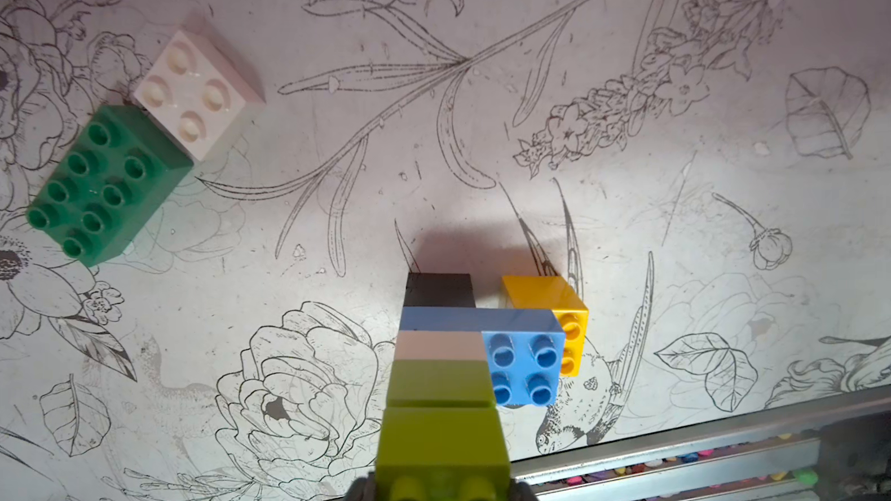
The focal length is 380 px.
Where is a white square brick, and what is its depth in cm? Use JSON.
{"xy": [194, 94], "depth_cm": 14.9}
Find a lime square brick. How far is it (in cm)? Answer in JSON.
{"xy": [424, 381], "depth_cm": 11.2}
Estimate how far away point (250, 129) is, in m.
0.17
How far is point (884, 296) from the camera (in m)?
0.20
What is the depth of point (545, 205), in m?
0.18
